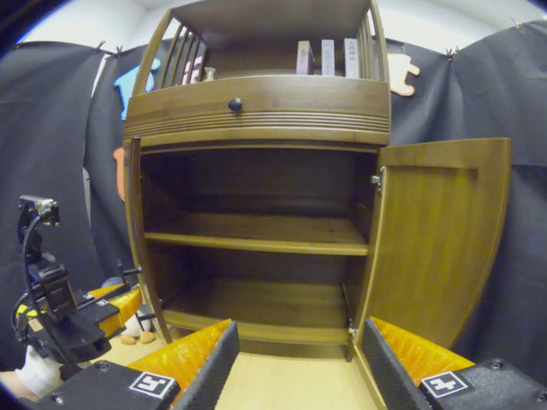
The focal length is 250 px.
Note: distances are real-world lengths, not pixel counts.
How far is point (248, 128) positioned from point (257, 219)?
33.3 cm

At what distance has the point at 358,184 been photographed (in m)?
0.68

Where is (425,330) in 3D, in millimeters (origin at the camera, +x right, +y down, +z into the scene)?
(192, 180, 226)

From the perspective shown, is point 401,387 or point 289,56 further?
point 289,56

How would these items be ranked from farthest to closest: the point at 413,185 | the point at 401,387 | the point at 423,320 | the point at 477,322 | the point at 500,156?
the point at 477,322 > the point at 413,185 > the point at 423,320 > the point at 500,156 > the point at 401,387

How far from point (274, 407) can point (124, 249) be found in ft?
3.08

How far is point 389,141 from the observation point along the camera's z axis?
40.0cm

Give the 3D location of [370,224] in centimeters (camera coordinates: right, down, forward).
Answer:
(20.8, 4.4, 48.9)

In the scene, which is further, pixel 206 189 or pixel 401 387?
pixel 206 189

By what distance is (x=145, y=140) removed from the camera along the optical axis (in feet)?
1.46

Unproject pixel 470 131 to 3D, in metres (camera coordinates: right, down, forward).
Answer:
(0.859, -0.412, 0.782)

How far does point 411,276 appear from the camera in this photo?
11.40 inches

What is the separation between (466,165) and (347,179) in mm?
597

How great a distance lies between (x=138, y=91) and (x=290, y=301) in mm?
809

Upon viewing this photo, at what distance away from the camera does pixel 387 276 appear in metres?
0.37

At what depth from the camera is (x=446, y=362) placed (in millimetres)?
67

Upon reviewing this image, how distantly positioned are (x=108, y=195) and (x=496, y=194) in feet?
3.86

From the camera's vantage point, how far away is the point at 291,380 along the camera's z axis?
46.0cm

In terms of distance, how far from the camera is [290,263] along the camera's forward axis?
0.85 metres

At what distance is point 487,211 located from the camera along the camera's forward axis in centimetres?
15.8

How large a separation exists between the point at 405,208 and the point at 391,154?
0.355 feet

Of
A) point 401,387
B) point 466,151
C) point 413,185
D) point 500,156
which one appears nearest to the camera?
point 401,387

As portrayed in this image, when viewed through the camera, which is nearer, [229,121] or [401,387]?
[401,387]
